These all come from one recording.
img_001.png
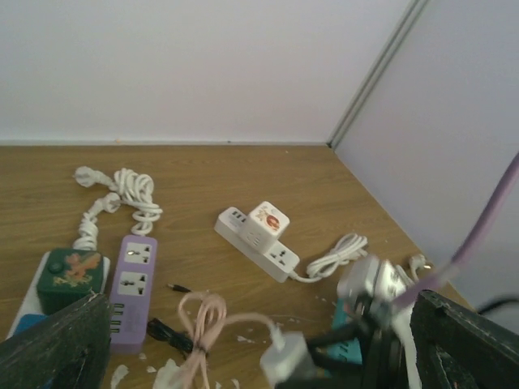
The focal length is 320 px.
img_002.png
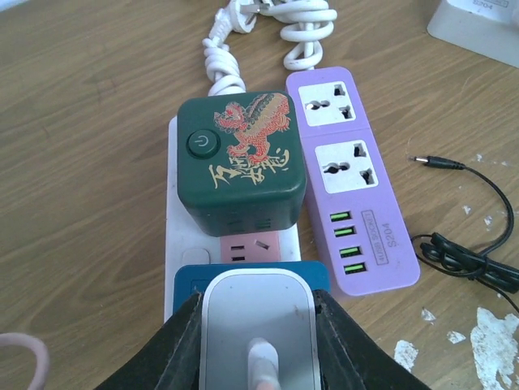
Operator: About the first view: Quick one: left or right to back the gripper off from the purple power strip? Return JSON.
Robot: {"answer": "right"}
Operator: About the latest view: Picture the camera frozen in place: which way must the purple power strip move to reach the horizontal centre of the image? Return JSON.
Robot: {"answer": "left"}
